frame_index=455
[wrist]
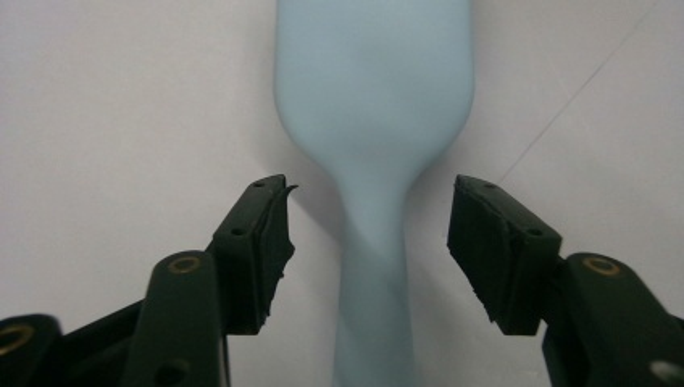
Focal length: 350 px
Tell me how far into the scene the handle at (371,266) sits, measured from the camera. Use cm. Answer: ~9.8 centimetres.
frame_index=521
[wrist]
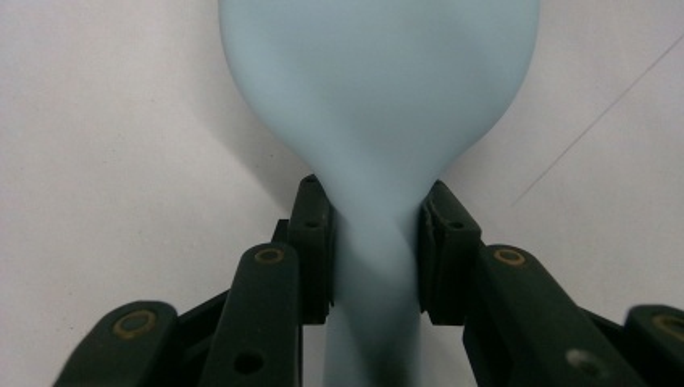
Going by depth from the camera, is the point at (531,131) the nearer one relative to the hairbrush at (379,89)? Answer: No.
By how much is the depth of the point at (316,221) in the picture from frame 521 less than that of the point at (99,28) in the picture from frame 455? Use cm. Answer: 10.3 centimetres.
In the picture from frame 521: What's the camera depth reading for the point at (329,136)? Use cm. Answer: ~7.4 centimetres.
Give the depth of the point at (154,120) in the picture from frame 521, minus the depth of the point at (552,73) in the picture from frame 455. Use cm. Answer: -4.4 centimetres.
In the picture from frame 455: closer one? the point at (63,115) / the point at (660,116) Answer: The point at (660,116).
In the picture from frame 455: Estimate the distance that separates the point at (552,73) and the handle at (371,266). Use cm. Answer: ~12.5 centimetres.
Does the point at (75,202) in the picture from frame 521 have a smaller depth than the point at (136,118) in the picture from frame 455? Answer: Yes.
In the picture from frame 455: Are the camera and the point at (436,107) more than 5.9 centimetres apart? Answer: Yes.
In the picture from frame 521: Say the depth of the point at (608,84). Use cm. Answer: ~11.0 centimetres.
